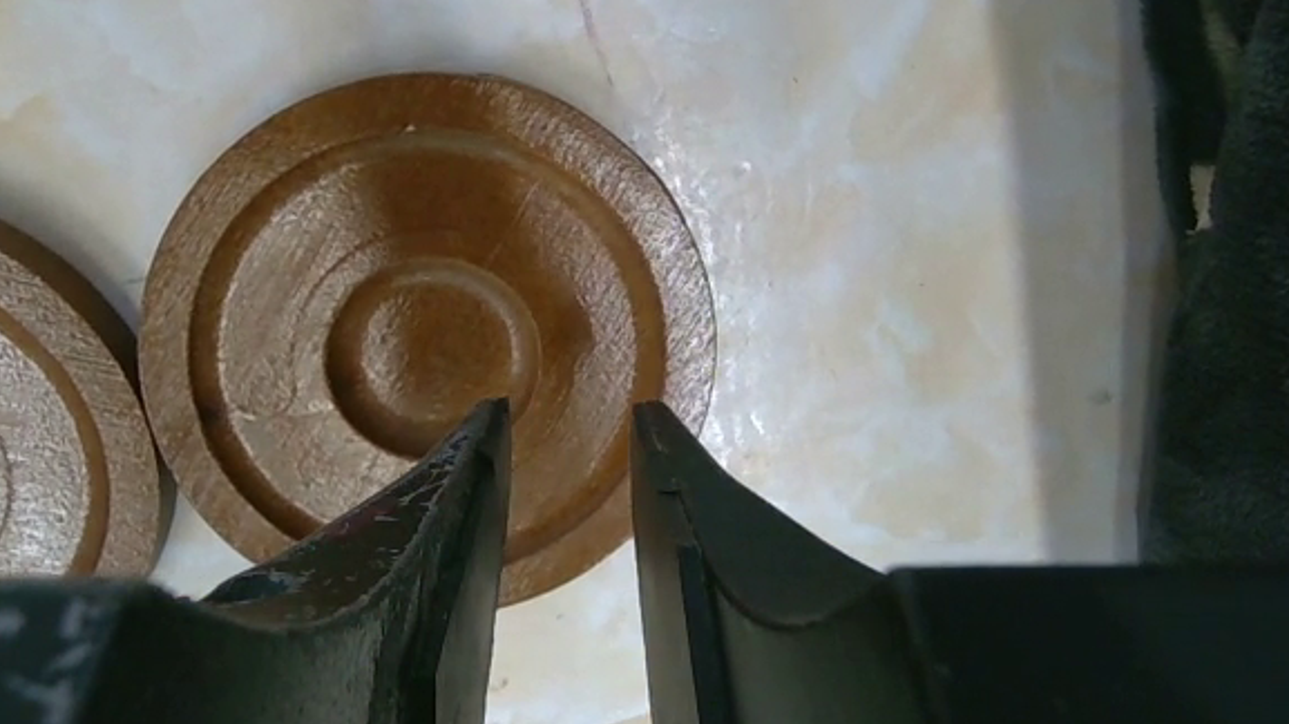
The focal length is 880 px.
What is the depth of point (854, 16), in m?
0.173
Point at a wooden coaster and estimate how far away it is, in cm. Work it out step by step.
Position in the image: (416, 246)
Opposite edges: (148, 280), (712, 376)
Size in the image = sqrt((712 - 148)^2 + (376 - 280)^2) = 572 px
True size ≈ 10.8 cm
Distance = focal length * true size / size in the image = 880 * 10.8 / 572 = 16.6 cm
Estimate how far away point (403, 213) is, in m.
0.162
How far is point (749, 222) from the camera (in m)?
0.180
